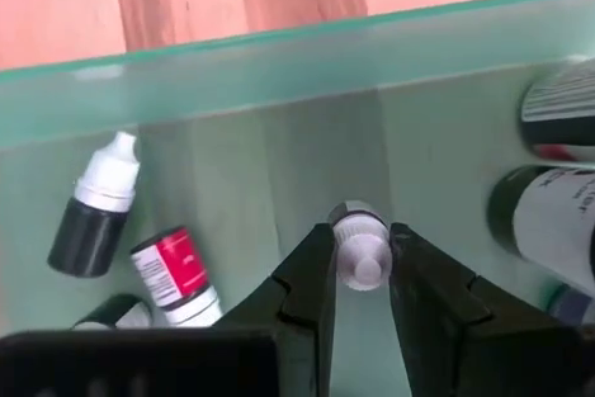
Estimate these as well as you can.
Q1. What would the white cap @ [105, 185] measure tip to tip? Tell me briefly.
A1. Looks like 2.5 centimetres.

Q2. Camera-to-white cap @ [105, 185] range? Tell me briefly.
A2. Roughly 13.1 centimetres.

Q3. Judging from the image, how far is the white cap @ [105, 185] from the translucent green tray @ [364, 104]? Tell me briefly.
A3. approx 9.2 centimetres

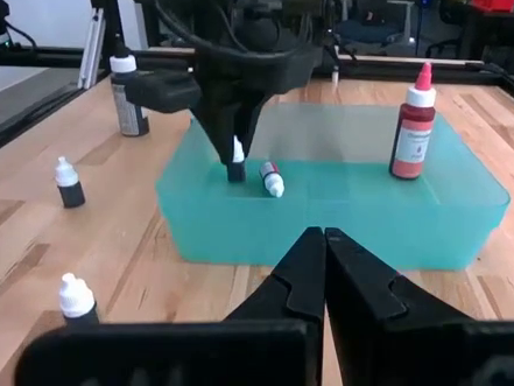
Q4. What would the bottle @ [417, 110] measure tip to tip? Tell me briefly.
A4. Looks like 11.8 centimetres.

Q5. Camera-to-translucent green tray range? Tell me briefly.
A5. Roughly 26.3 centimetres.

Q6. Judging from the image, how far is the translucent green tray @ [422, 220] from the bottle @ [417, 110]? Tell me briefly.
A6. approx 14.6 centimetres

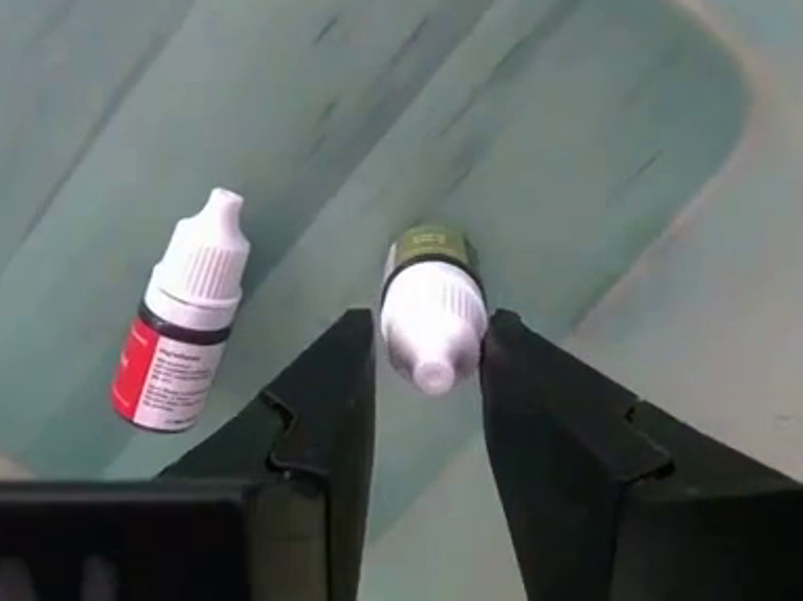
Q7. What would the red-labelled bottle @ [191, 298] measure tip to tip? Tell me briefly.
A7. Looks like 4.8 centimetres.

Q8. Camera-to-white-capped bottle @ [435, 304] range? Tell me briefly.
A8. Roughly 10.3 centimetres.

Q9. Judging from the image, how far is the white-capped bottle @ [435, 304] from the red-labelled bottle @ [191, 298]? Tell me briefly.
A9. approx 4.7 centimetres

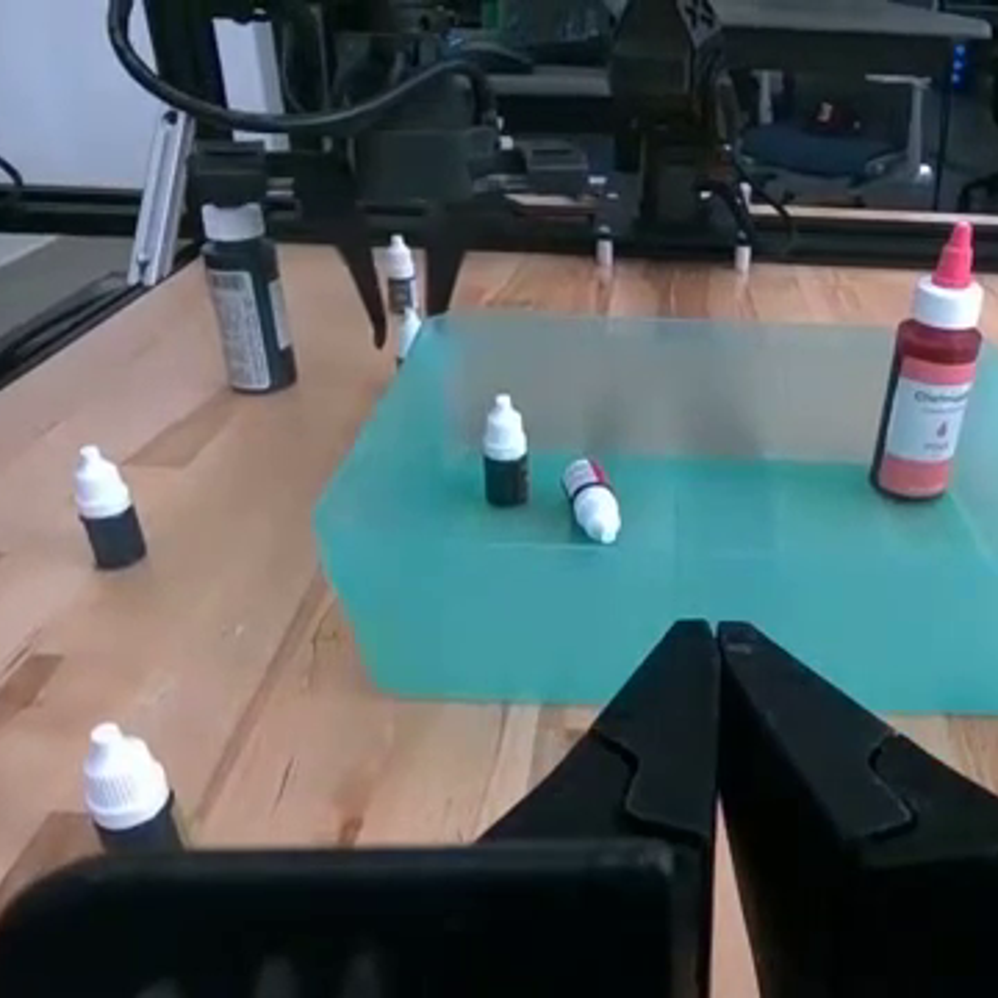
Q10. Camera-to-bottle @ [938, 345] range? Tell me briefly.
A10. Roughly 36.9 centimetres.

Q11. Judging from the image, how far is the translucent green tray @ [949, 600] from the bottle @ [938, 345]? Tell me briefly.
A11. approx 14.5 centimetres

